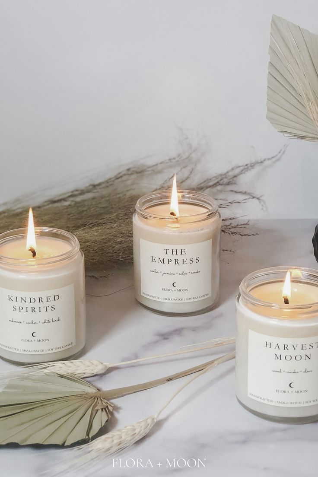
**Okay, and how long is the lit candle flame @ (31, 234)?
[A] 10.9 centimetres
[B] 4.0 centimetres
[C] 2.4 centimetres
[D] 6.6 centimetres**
[B]

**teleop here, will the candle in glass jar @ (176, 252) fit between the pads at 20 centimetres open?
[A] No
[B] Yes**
[B]

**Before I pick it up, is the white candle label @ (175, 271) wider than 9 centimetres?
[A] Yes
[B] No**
[B]

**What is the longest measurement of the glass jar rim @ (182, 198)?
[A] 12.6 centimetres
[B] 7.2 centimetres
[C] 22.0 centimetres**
[B]

